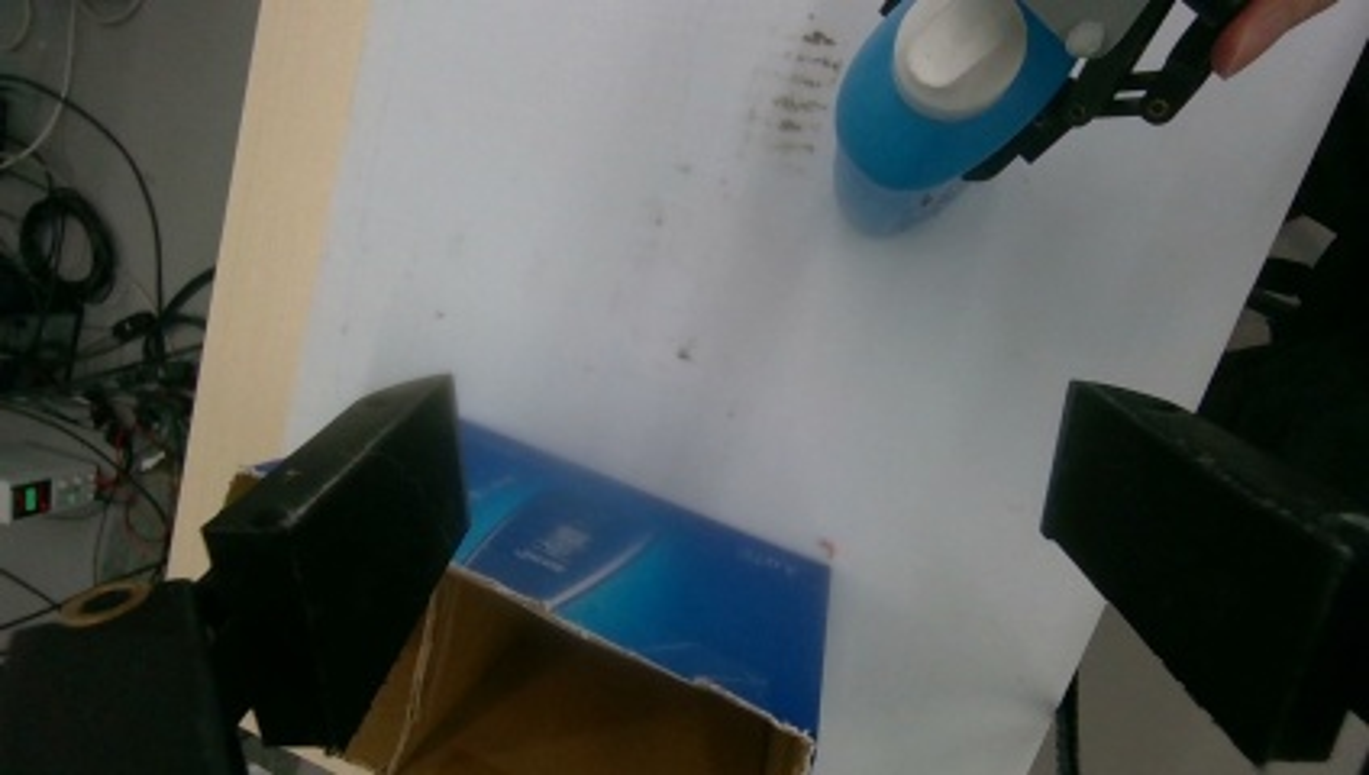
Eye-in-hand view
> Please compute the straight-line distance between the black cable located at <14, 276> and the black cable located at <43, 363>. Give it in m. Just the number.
0.166
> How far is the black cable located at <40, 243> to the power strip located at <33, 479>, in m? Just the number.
0.448
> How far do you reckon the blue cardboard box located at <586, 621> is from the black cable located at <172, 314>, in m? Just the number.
1.384
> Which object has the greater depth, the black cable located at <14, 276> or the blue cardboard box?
black cable
